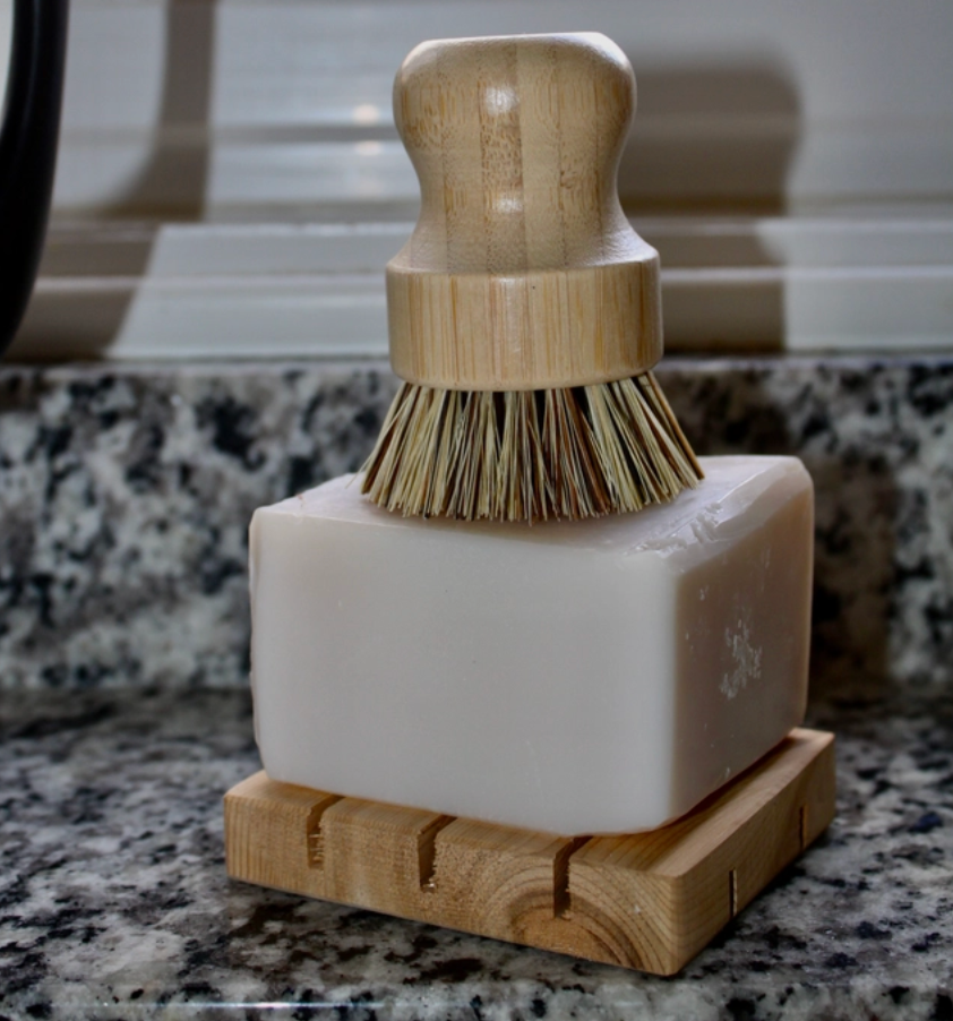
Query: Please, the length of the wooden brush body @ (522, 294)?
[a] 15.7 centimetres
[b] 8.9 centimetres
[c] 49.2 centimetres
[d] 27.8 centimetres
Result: b
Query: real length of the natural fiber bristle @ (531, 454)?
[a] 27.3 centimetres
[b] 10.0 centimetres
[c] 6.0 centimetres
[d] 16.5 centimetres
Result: c
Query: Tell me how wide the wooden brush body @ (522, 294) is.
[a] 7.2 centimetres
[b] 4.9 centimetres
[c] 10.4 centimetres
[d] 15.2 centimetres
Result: b
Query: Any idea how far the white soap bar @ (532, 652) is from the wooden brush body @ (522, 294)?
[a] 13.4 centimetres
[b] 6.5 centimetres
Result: b
